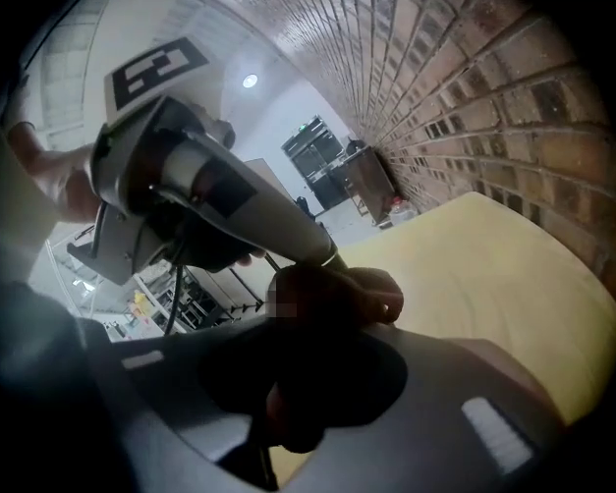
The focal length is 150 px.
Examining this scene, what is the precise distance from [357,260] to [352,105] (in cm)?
171.6

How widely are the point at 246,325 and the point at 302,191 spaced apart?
5459 millimetres

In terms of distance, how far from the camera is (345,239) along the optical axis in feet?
8.514

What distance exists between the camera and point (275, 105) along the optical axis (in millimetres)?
3780

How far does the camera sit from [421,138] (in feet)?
1.371

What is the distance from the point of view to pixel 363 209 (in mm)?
2964

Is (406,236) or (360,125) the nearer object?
(406,236)

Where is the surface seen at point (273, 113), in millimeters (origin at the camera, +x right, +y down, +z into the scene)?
(-1181, -4557, 3954)

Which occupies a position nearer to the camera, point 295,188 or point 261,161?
point 261,161

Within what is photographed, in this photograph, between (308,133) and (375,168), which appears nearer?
(375,168)

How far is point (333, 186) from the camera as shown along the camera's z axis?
4933 millimetres

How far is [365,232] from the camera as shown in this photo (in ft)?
7.473

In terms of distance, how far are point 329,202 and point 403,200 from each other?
4.089m

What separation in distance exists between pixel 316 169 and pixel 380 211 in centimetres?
387.9

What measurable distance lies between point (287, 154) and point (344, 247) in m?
5.379

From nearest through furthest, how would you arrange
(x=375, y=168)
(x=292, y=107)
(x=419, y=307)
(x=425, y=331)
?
(x=425, y=331)
(x=419, y=307)
(x=375, y=168)
(x=292, y=107)

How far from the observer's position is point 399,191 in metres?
1.746

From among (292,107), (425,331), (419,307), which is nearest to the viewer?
(425,331)

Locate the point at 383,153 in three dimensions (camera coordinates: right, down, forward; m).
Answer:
(0.829, -1.005, 1.352)

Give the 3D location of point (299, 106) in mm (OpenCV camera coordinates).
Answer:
(-287, -4624, 3767)

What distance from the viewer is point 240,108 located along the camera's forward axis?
3.833 meters

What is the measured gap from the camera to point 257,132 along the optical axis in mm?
4353
